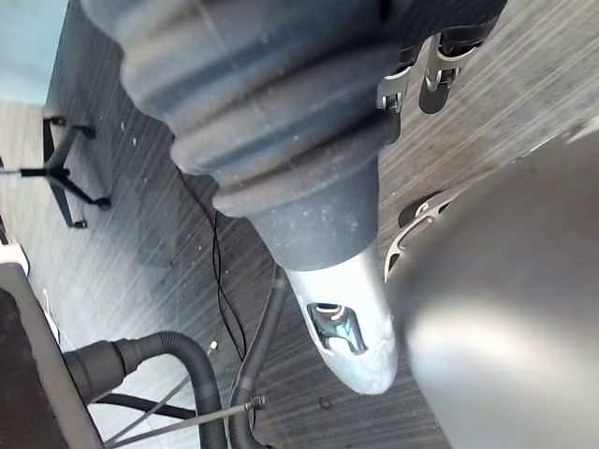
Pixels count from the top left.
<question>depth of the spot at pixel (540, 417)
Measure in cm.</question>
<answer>around 10 cm</answer>
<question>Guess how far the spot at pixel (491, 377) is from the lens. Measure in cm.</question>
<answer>around 11 cm</answer>
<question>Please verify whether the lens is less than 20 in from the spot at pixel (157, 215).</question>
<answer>no</answer>
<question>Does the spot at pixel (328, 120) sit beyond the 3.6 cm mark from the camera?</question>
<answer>yes</answer>
